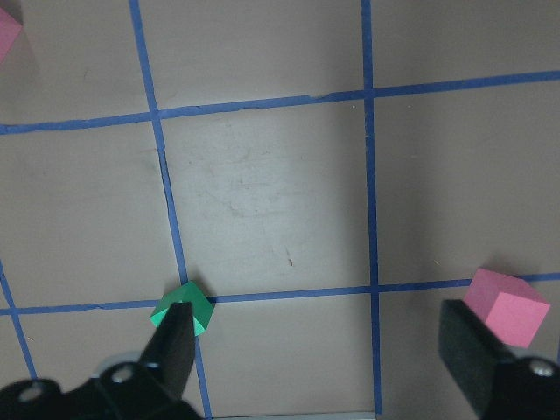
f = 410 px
What's the z-distance of the surface at column 38, row 173 from the camera in centimeters?
It's about 48.6 cm away.
What's the distance from my viewpoint to the surface at column 35, row 318 in centimeters?
Close to 54.7 cm.
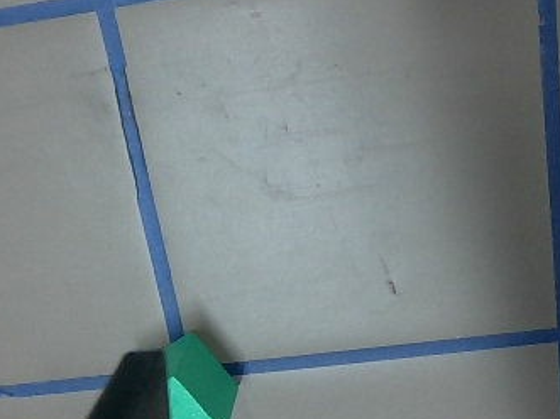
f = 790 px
What's the z-distance of the surface at column 31, row 303 from the camera in centimeters?
It's about 51.0 cm away.
What's the distance from my viewpoint to the surface at column 212, row 316 in centimeters?
Close to 50.0 cm.
